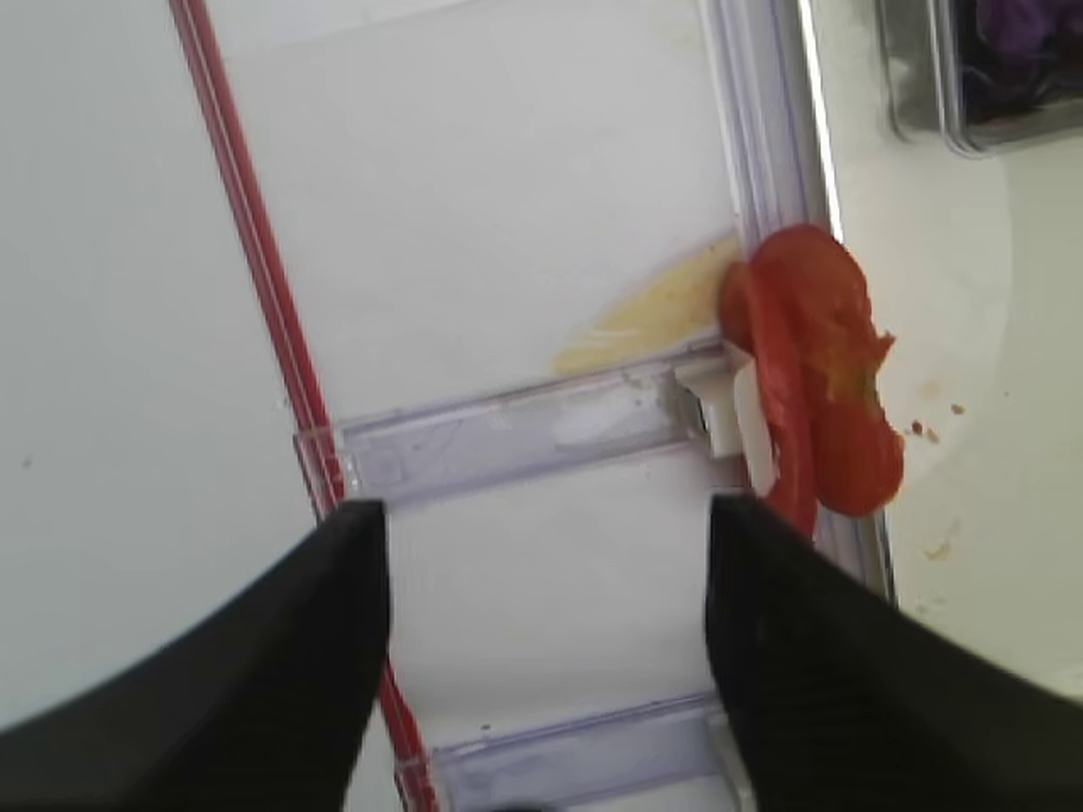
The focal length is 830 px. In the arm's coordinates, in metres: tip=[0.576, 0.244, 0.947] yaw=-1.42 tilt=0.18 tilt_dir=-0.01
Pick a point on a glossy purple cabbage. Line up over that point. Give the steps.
Glossy purple cabbage: pixel (1021, 46)
Spot straight below the gripper: (527, 351)
Error right in the picture ≈ 0.144 m
Error up in the picture ≈ 0.094 m
Picture right, in the arm's axes = (cos(yaw), sin(yaw)) = (cos(-1.42), sin(-1.42)) = (0.150, -0.989)
Picture up, in the arm's axes = (-sin(yaw), cos(yaw)) = (0.989, 0.150)
Move = error right · picture right + error up · picture up = 0.144 · (0.150, -0.989) + 0.094 · (0.989, 0.150) = (0.115, -0.128) m
Goal = tip + move = (0.576, 0.244) + (0.115, -0.128) = (0.691, 0.116) m
Length of the move = √(0.115² + (-0.128)²) = 0.172 m
Already lined up (within 0.02 m)? 0.172 ≥ 0.02, so no
